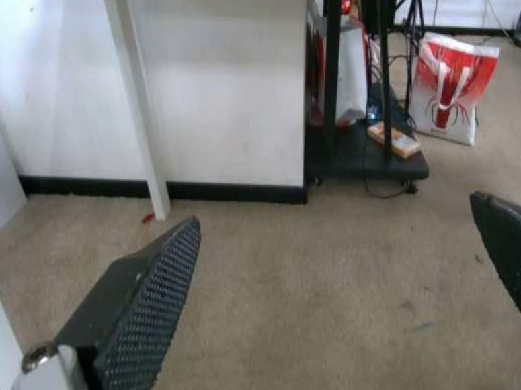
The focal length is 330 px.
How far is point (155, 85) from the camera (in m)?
0.877
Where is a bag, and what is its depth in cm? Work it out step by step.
Position in the image: (454, 70)
Endpoints: (415, 79), (482, 95)
Span in the image = sqrt((482 - 415)**2 + (95 - 79)**2) = 69 px
Physical span ~ 25.2 cm
Distance from the camera = focal length * physical span / span in the image = 330 * 25.2 / 69 = 120.5 cm
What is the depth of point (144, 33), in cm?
82.2
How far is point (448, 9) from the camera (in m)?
2.644
